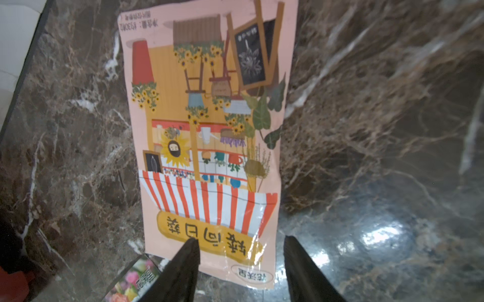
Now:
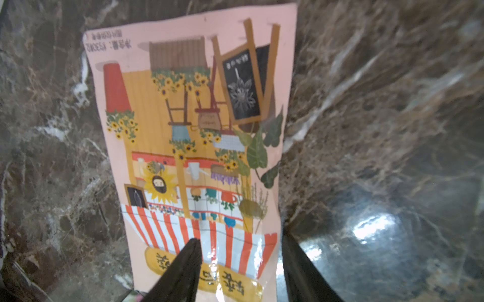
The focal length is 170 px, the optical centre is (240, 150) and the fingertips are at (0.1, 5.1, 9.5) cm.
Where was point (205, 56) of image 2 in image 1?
[220, 31]
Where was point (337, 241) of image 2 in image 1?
[333, 203]
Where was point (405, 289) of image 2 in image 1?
[395, 250]
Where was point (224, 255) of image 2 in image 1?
[229, 216]
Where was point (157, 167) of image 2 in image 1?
[173, 133]
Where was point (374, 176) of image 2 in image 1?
[367, 139]
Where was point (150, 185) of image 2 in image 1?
[166, 149]
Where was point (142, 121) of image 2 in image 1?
[162, 91]
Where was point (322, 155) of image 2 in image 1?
[319, 119]
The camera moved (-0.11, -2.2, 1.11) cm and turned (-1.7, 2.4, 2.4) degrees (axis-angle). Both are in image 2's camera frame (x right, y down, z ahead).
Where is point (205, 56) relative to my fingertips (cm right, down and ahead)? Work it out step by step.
In image 1: (220, 31)
Lens distortion: small
Corrected for the turn = (220, 31) rotated by (1.7, -2.4, -2.4) degrees = (207, 24)
Disparity in y = 24 - 56 = -32 px
Pixels from centre = 24 - 150 = -126 px
Depth = (focal length × move down - pixels from centre × move ahead) / disparity = (170 × (-2.2) - (-126) × 1.11) / (-32) = (-374 - (-139.86)) / (-32) = -234.14 / (-32) = 7.3 cm
Right of the camera ≈ -1.5 cm
Down from the camera ≈ -3.8 cm
From the fingertips = (right, down, depth) - fingertips = (-1.5, -3.8, 7.3) - (0.1, 5.1, 9.5) = (-1.6, -8.9, -2.2) cm
Between the fingers? no
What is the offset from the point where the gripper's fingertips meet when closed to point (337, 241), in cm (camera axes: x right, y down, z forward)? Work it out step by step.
In image 1: (333, 203)
Lens distortion: small
Corrected for the turn = (333, 203) rotated by (1.7, -2.4, -2.4) degrees = (325, 193)
Disparity in y = 193 - 241 = -48 px
Pixels from centre = 193 - 150 = 43 px
Depth = (focal length × move down - pixels from centre × move ahead) / disparity = (170 × (-2.2) - 43 × 1.11) / (-48) = (-374 - 47.73) / (-48) = -421.73 / (-48) = 8.8 cm
Right of the camera ≈ 5.0 cm
Down from the camera ≈ 4.5 cm
From the fingertips = (right, down, depth) - fingertips = (5.0, 4.5, 8.8) - (0.1, 5.1, 9.5) = (4.9, -0.6, -0.7) cm
Between the fingers? maybe
